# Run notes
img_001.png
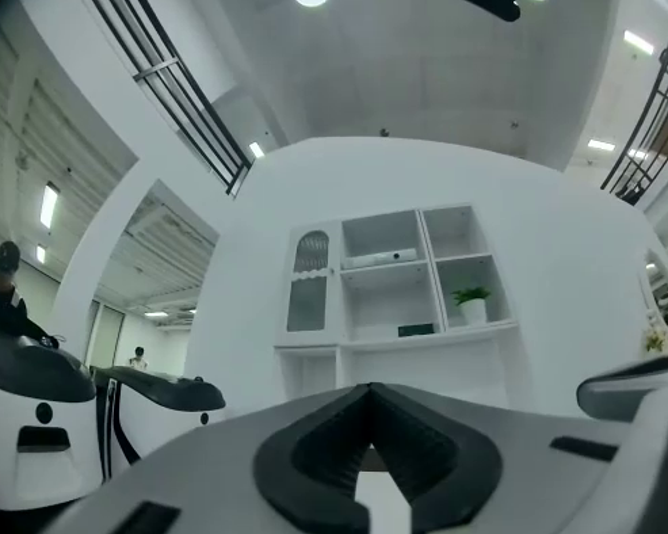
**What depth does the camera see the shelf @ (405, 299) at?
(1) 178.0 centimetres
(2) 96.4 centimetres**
2

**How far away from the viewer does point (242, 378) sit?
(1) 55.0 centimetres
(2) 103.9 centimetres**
2

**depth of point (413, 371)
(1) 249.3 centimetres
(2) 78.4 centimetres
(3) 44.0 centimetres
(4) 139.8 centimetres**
2

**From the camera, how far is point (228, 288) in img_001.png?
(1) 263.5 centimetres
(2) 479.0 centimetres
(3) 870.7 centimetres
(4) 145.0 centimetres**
4

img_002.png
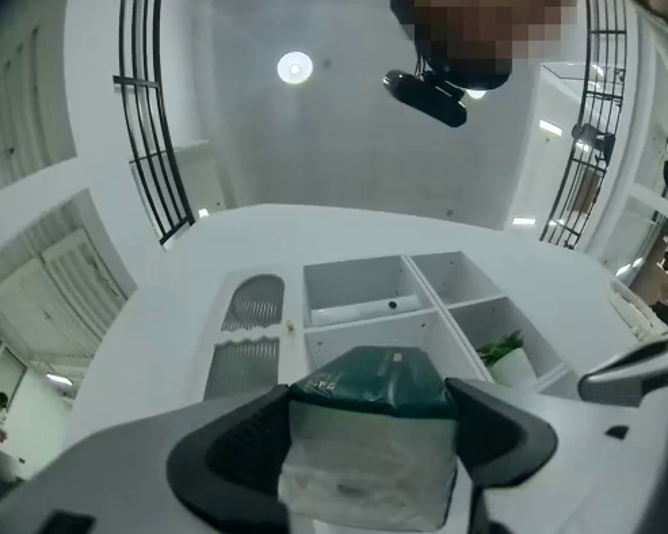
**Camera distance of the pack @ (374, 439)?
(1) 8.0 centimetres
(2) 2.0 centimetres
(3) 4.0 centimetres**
1

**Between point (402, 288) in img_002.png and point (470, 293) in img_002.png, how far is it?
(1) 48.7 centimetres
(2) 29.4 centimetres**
2

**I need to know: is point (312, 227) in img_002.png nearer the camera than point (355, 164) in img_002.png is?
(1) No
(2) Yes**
2

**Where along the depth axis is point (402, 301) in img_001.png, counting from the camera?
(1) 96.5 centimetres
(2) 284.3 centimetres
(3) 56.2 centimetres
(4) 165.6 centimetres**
1

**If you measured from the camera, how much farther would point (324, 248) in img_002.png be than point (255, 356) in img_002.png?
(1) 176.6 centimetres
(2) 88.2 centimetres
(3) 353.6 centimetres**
2

